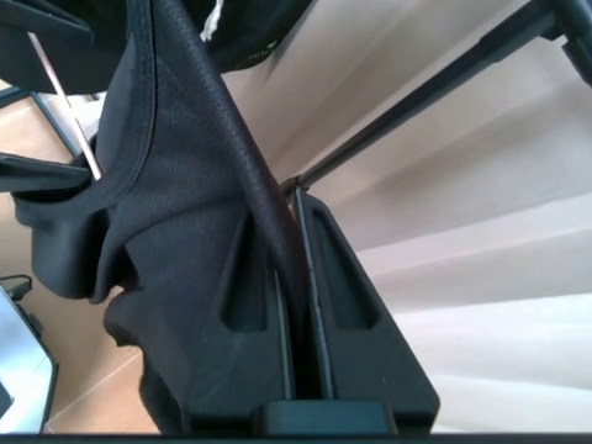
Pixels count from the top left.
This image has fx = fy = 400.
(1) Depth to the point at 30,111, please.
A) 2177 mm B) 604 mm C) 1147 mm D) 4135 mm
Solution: C)
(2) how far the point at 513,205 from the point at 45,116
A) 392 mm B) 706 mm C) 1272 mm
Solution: C)
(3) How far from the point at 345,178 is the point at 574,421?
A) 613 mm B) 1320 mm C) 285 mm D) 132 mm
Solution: A)
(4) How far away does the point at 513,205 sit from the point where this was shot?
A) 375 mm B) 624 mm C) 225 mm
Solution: B)
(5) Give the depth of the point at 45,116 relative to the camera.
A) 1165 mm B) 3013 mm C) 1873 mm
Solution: A)
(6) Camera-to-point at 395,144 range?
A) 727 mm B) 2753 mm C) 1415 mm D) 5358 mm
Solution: A)
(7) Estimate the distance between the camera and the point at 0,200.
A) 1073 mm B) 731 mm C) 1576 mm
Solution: A)
